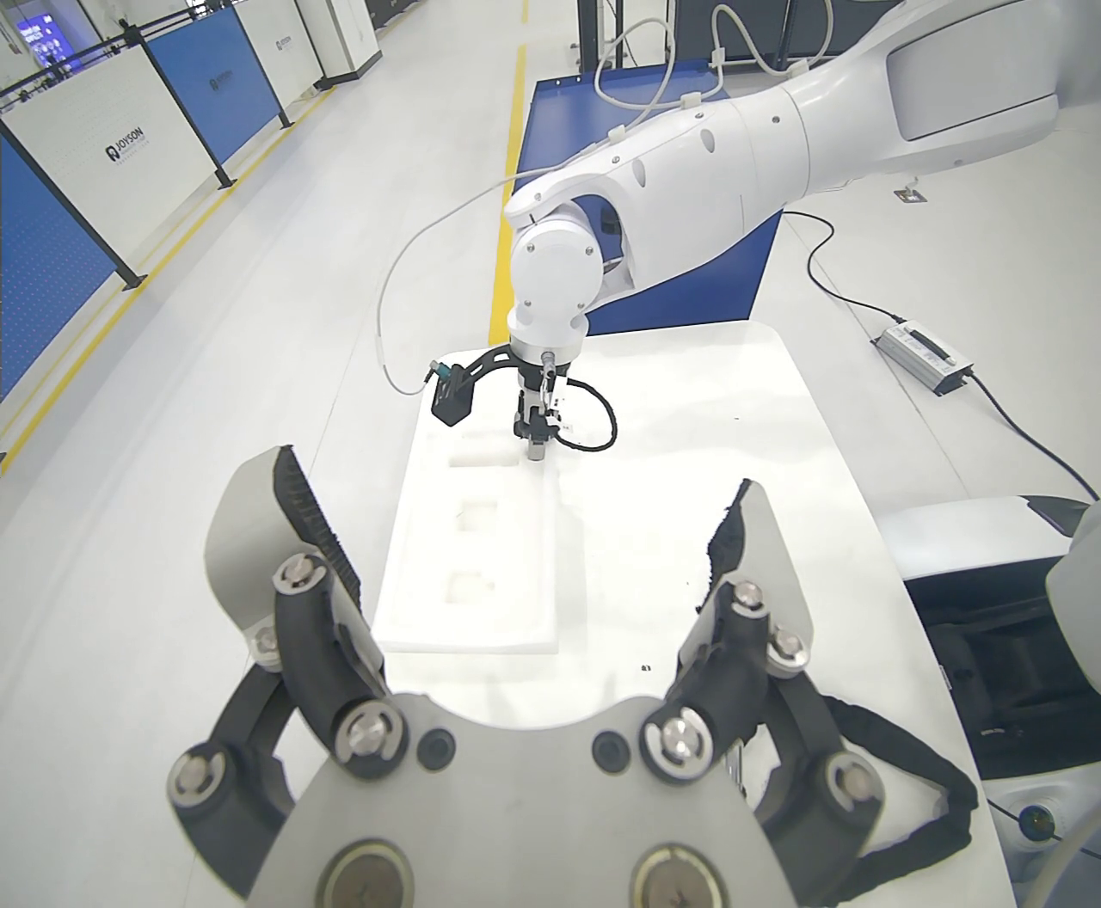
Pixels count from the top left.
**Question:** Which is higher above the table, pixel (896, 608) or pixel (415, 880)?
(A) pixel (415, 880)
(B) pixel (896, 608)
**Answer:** A

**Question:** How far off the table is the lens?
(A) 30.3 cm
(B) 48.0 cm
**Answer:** B

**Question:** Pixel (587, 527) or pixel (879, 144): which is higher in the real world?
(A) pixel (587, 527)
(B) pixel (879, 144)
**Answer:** B

